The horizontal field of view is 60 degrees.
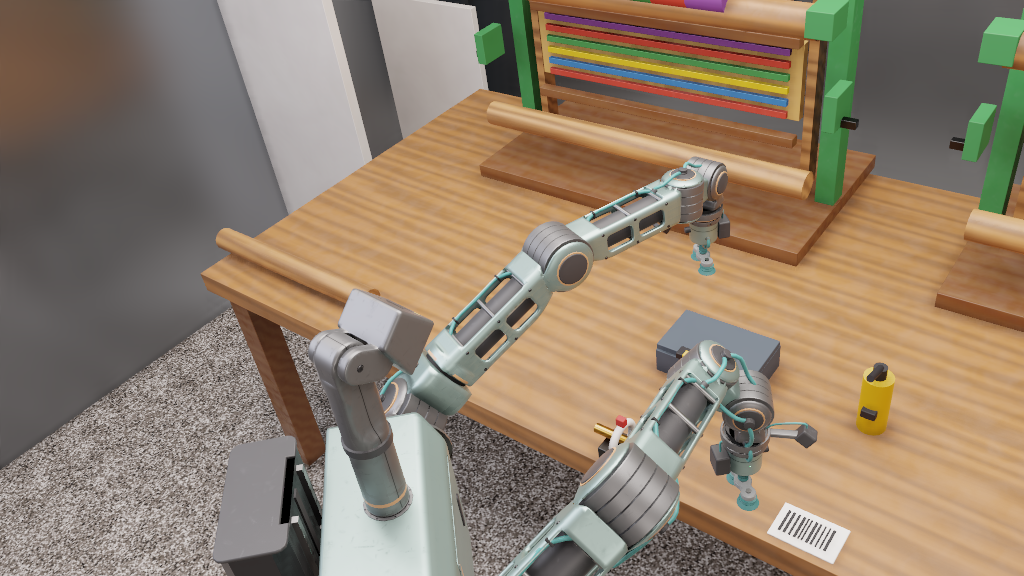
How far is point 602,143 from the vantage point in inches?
93.66

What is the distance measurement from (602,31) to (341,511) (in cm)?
163.0

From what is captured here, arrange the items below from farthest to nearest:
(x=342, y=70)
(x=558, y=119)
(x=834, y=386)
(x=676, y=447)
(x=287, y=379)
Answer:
(x=342, y=70)
(x=287, y=379)
(x=558, y=119)
(x=834, y=386)
(x=676, y=447)

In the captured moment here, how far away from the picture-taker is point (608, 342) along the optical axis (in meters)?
2.022

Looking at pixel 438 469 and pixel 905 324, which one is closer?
pixel 438 469

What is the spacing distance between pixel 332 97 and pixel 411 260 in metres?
0.996

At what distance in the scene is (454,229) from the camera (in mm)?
2479

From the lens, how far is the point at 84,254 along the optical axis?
3.089 meters

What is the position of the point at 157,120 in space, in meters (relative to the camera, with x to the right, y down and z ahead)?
(-1.267, -0.599, 3.160)

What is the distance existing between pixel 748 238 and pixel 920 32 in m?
1.404

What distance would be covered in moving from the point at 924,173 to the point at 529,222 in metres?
1.753

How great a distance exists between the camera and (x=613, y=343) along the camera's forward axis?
2.017m

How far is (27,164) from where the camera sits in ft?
9.335

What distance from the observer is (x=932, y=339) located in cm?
189.6

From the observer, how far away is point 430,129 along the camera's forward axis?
2.987m

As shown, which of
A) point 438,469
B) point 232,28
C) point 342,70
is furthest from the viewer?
point 232,28

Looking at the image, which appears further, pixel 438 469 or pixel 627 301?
pixel 627 301

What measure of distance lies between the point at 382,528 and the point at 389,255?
1.321 m

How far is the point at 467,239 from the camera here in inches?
95.70

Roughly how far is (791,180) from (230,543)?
152.1 cm

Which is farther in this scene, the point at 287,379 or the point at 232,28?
the point at 232,28

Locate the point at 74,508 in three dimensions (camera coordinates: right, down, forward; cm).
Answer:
(-142.9, 72.0, 288.8)

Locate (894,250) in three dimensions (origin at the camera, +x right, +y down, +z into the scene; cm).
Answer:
(93.1, -9.1, 215.3)
